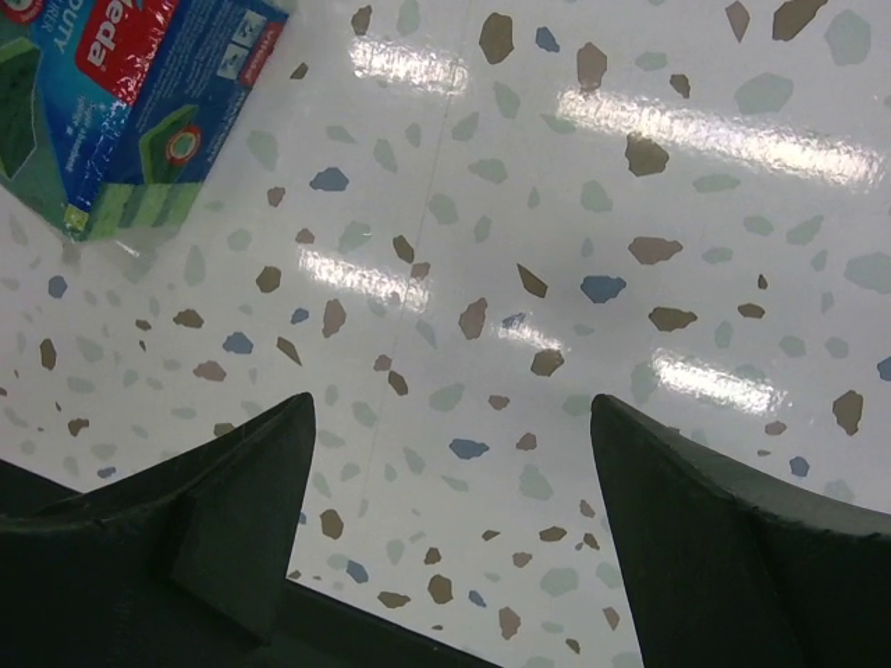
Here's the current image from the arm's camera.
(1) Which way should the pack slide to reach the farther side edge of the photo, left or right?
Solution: right
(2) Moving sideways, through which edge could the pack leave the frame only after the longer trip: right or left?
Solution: right
